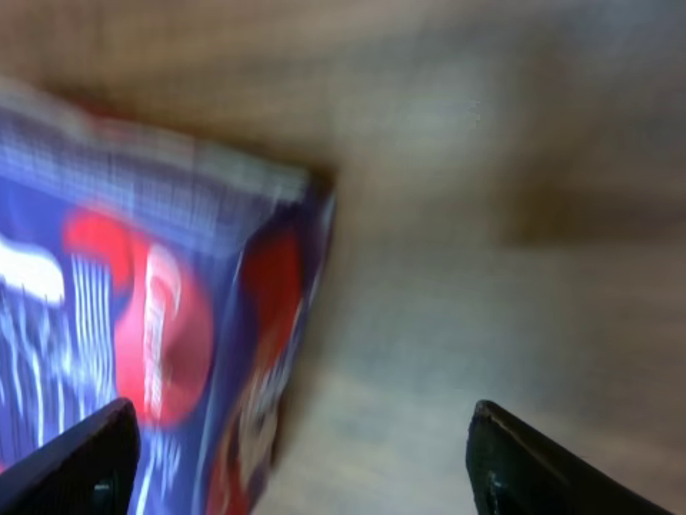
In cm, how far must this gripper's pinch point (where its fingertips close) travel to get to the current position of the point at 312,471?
9.4

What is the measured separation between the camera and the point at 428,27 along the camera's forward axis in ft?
0.362

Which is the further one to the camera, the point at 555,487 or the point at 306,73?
the point at 306,73

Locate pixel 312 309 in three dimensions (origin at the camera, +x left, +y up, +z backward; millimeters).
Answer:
(10, -17, -149)

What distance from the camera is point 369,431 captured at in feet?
0.526

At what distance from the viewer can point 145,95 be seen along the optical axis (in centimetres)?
13.9

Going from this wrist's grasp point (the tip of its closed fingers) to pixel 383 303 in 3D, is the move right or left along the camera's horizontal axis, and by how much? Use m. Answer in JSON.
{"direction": "right", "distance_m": 0.021}

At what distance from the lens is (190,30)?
0.416 ft

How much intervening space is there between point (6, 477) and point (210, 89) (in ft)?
0.353

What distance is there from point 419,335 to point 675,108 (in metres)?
0.081

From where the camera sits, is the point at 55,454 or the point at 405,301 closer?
the point at 55,454

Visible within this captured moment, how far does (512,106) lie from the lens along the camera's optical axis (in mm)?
112

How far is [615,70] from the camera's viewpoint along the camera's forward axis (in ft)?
0.340

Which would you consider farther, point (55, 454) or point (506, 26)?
point (506, 26)

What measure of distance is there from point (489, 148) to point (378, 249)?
4.0 cm

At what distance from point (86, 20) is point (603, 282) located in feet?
0.540

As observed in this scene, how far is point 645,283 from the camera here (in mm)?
117

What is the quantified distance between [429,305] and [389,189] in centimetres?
3.6

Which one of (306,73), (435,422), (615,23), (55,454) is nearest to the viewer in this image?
(55,454)

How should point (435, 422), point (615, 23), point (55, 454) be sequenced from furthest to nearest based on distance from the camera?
point (435, 422) > point (615, 23) > point (55, 454)

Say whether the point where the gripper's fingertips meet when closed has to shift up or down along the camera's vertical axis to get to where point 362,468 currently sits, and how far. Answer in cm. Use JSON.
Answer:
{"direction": "down", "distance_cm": 4.1}

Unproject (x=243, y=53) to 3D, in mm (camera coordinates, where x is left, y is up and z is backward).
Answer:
(27, 56, -125)

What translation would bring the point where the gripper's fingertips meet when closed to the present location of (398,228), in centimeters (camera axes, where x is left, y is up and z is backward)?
(-2.4, 4.3, -3.6)

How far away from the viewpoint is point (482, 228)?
124 millimetres

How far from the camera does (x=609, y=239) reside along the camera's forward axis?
116 millimetres

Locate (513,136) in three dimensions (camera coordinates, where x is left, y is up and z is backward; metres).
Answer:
(-0.040, 0.029, -0.114)
